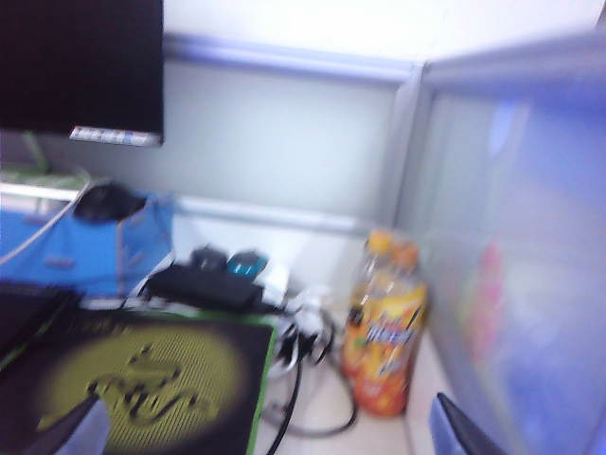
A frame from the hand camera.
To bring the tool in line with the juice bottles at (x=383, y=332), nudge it right.
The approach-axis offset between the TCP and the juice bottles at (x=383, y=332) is 30.1cm.
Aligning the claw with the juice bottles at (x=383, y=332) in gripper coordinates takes 9.0cm to the right and 28.4cm down.
